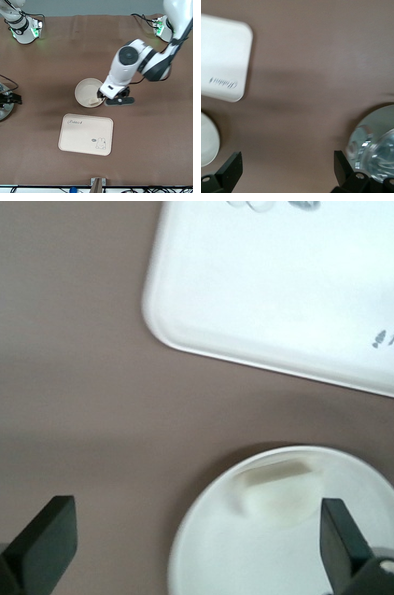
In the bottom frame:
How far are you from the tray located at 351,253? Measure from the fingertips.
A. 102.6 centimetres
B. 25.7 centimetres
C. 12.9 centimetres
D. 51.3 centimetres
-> B. 25.7 centimetres
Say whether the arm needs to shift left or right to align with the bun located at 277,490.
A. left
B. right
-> B. right
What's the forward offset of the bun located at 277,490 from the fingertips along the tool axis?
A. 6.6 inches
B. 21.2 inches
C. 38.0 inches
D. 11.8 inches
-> A. 6.6 inches
